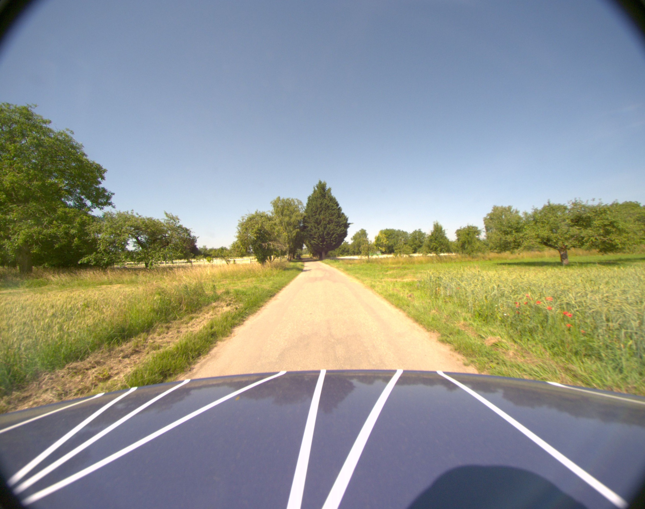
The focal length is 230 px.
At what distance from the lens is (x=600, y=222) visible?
52.6 ft

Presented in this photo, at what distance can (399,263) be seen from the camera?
29.3m

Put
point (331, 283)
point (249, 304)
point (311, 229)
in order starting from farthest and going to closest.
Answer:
point (311, 229) > point (331, 283) > point (249, 304)

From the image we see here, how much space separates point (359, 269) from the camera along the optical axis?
21072mm

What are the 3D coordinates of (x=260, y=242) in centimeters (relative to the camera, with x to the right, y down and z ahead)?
(-573, -135, 2061)

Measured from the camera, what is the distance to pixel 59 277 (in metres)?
16.4

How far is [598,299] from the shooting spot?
12.5 ft

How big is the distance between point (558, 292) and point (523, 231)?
1947 centimetres

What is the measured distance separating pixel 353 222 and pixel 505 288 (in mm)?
49516

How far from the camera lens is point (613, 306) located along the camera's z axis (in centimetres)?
329

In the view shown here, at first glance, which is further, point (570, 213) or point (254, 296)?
point (570, 213)

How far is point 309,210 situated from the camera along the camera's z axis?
49596 mm

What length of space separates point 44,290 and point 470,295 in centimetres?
2370

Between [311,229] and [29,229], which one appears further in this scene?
[311,229]

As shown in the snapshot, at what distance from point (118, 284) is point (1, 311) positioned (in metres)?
12.8

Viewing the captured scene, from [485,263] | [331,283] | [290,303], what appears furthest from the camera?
[485,263]

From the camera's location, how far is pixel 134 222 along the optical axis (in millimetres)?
18011

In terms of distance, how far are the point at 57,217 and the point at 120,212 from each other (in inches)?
146

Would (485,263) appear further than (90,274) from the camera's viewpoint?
Yes

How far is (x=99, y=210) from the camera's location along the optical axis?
2208 cm

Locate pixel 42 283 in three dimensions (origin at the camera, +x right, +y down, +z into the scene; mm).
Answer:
(-19817, 1888, 15957)

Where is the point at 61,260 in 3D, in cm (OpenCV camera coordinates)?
(-2816, 34, 2431)

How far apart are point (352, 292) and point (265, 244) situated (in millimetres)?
13565
